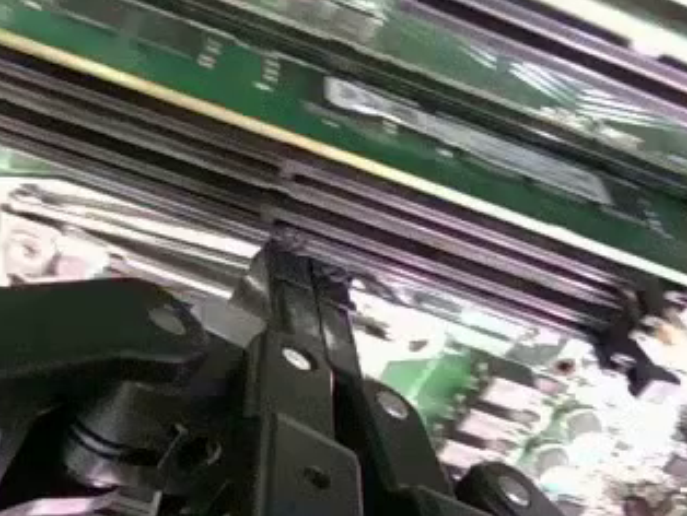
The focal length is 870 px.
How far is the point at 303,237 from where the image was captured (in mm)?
164

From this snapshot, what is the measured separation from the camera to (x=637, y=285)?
17.4cm

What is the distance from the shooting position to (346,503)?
0.088 metres

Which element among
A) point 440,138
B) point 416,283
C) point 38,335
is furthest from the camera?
point 416,283

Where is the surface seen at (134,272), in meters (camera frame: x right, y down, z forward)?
(-0.042, 0.003, 0.171)

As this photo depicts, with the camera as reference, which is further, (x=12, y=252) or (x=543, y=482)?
(x=543, y=482)

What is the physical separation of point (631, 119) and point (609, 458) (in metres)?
0.086

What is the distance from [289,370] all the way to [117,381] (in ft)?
0.079

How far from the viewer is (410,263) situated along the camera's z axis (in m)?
0.169

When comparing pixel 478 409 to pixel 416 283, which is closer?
pixel 416 283

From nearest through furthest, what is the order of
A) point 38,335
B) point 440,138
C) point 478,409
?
point 38,335
point 440,138
point 478,409

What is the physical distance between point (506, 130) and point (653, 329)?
0.169 ft

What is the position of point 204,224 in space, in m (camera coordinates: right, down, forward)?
(-0.027, -0.006, 0.166)

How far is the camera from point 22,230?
168mm

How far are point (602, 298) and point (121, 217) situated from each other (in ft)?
0.310

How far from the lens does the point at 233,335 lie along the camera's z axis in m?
0.127

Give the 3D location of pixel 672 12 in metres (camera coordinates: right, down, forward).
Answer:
(0.048, -0.036, 0.140)

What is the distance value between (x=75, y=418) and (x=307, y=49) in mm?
74

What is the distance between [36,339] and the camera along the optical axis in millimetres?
92

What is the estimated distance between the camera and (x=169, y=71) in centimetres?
13.8

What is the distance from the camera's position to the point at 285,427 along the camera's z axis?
96mm

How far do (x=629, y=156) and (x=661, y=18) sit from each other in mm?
26
